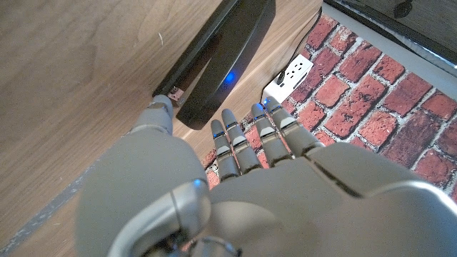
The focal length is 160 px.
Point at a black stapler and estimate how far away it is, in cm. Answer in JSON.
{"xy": [218, 54], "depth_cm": 15.6}
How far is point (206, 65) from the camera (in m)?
0.173
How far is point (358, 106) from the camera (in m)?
0.437
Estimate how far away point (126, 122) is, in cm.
17.5
